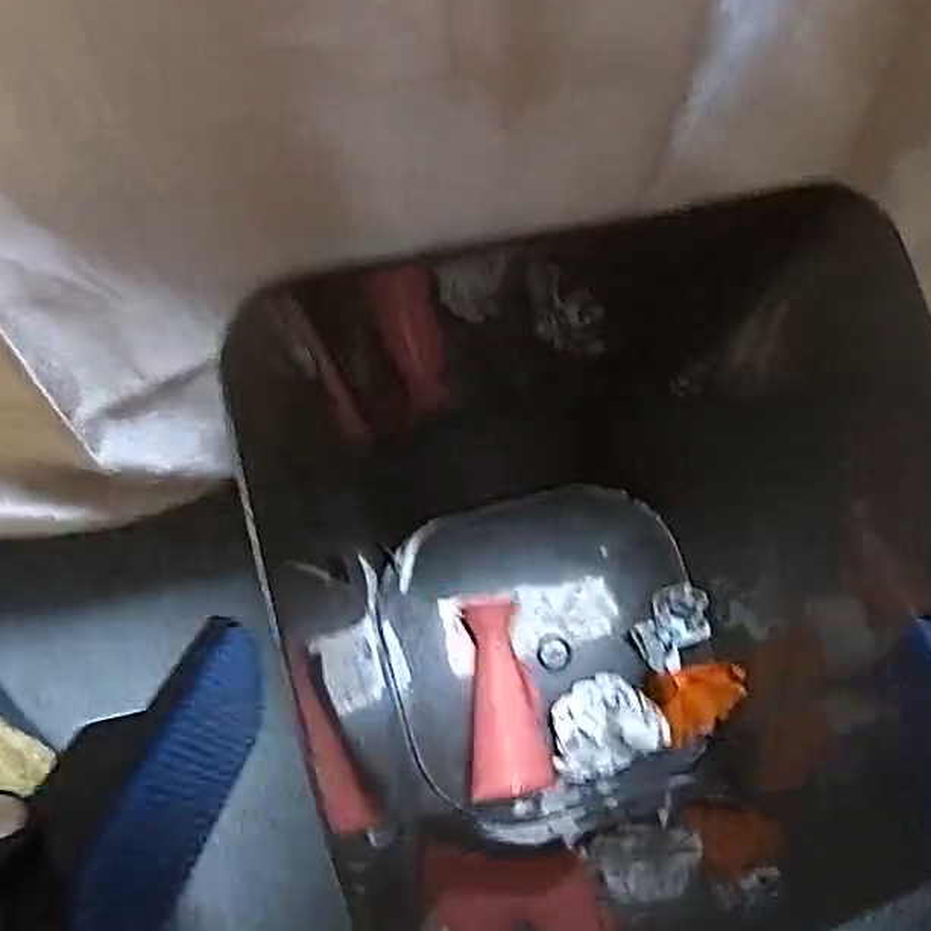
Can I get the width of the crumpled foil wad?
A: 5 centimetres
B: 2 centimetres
A
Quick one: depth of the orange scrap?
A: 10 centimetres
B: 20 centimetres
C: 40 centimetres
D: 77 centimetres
C
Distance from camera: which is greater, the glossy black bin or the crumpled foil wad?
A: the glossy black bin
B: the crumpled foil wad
B
